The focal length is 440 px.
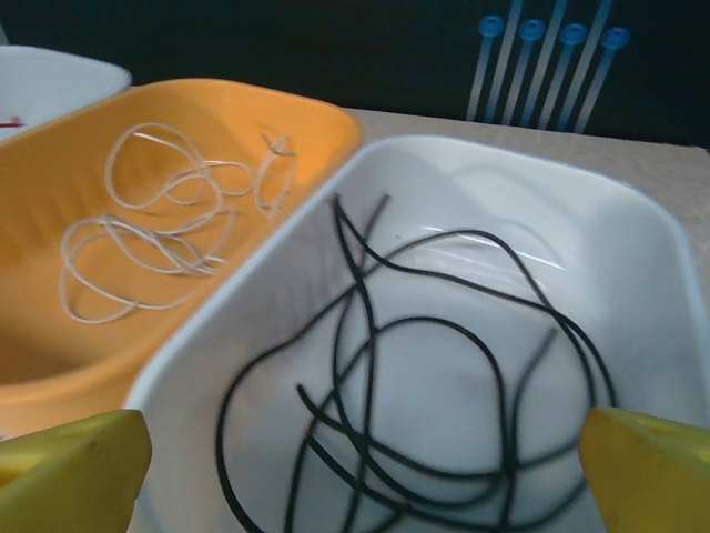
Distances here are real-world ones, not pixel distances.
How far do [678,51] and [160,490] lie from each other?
0.502 metres

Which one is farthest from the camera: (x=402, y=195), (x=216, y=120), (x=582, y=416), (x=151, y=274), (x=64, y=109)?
(x=64, y=109)

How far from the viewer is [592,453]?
89 millimetres

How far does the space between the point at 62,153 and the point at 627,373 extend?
12.41 inches

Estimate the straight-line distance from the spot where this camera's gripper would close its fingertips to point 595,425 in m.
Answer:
0.048

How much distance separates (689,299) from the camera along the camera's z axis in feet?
0.538

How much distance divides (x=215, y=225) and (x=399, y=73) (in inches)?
10.26

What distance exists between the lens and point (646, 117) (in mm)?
423

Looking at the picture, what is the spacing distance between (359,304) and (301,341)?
0.040 m

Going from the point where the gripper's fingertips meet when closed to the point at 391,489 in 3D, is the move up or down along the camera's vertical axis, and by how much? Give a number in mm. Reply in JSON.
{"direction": "down", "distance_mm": 48}

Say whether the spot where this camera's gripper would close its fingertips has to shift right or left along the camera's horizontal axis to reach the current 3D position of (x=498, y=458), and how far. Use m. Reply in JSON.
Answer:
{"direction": "right", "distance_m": 0.056}

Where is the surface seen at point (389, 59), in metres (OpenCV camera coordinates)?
(0.032, -0.206, 0.421)

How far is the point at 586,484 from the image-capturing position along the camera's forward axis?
163 mm

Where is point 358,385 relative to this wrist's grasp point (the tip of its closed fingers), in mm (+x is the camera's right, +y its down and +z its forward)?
(0, 18, 105)

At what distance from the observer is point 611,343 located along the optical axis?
0.686 ft

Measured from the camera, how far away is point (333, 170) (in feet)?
0.720

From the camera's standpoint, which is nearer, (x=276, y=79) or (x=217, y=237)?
(x=217, y=237)

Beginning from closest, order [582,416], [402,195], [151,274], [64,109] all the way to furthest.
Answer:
[582,416] < [151,274] < [402,195] < [64,109]

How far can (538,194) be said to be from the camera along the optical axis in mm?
251

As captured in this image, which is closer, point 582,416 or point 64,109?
point 582,416

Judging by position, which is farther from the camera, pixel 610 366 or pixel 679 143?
pixel 679 143

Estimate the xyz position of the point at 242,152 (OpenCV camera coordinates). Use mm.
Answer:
(-86, -89, 326)

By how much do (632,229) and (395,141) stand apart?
0.134m

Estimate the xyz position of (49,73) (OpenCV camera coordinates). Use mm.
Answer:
(-245, -157, 343)

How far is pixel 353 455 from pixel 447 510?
0.132ft

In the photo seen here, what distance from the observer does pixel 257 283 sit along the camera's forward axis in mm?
168

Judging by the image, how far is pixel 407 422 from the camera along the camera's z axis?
186 millimetres
